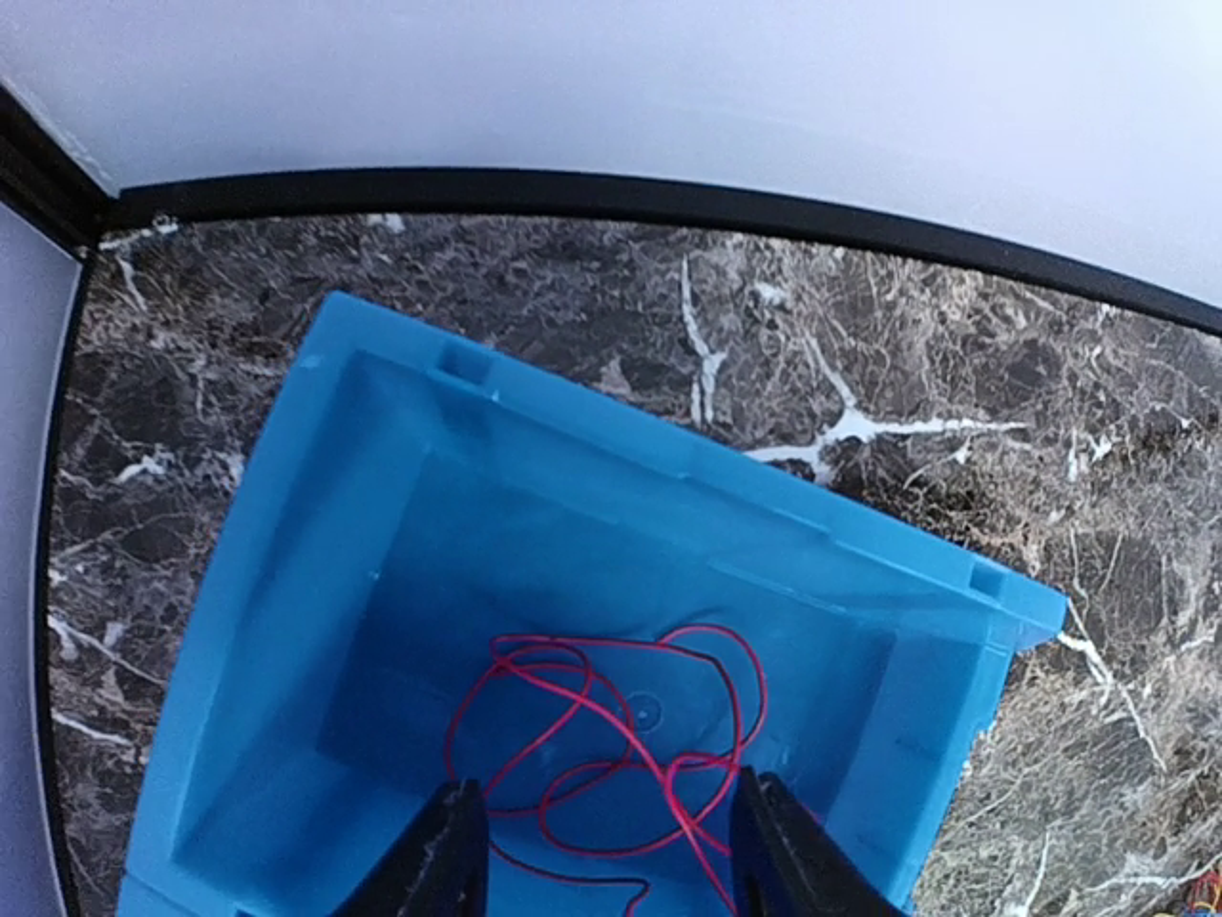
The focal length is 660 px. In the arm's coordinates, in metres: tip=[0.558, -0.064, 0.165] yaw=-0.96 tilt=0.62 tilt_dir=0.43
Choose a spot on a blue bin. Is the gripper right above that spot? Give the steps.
Blue bin: pixel (443, 497)
Going straight down, the gripper lands at: (558, 683)
Error right in the image ≈ -0.042 m
Error up in the image ≈ 0.069 m
Image right, in the arm's axes = (cos(yaw), sin(yaw)) = (cos(-0.96), sin(-0.96)) = (0.574, -0.819)
Image up, in the arm's axes = (-sin(yaw), cos(yaw)) = (0.819, 0.574)
Move = error right × image right + error up × image up = -0.042 × (0.574, -0.819) + 0.069 × (0.819, 0.574) = (0.032, 0.074) m
New position = tip + move = (0.558, -0.064) + (0.032, 0.074) = (0.590, 0.010) m
Length of the move = √(0.032² + 0.074²) = 0.081 m
Lined up (within 0.02 m)? 0.081 ≥ 0.02, so no
